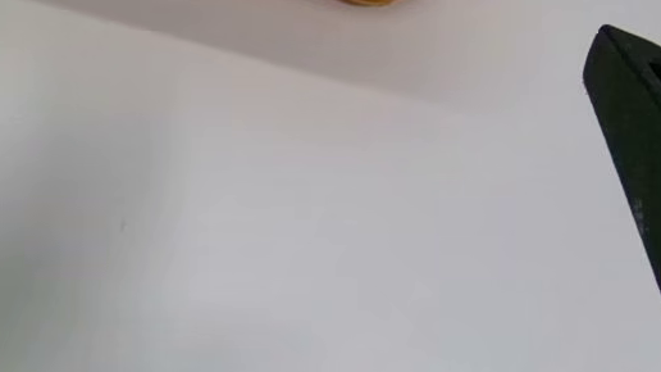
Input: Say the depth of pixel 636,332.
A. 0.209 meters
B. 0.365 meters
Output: B
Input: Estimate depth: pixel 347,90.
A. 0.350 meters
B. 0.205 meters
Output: A
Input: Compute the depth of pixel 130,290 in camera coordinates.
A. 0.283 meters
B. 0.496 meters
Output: A
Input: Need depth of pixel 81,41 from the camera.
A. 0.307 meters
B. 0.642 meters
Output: A
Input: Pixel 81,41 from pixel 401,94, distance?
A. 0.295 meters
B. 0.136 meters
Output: B
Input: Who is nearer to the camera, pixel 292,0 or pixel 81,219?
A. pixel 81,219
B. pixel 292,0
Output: A
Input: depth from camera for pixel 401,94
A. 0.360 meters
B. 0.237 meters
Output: A
